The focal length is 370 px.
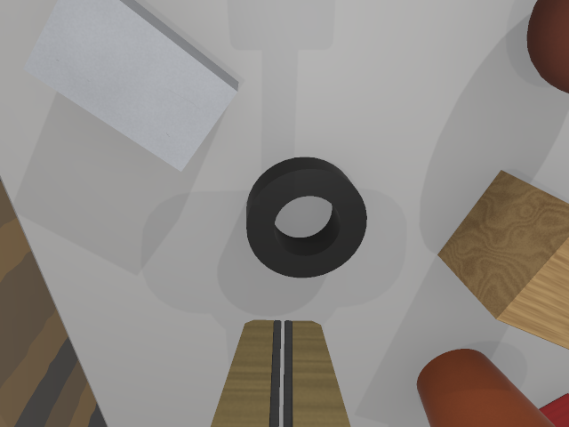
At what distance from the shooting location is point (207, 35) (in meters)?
0.157

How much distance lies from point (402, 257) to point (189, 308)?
0.412 ft

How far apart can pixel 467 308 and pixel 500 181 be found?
87 millimetres

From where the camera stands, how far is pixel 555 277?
157 mm

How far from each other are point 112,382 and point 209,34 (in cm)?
21.0

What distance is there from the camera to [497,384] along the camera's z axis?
0.721 feet

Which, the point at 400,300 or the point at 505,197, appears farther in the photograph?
the point at 400,300

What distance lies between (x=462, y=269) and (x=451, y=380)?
3.29 inches

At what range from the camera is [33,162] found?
171 millimetres

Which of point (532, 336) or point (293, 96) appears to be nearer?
point (293, 96)

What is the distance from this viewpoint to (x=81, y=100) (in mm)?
130

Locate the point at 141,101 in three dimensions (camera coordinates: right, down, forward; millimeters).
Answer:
(-51, -40, 132)

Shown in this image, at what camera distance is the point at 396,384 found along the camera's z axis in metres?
0.259

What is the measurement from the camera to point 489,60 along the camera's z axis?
173 millimetres

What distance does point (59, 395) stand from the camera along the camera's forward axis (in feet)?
2.010

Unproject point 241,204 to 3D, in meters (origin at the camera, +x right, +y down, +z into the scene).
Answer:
(-0.022, -0.005, 0.190)

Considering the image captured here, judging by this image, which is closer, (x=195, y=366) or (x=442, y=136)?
(x=442, y=136)
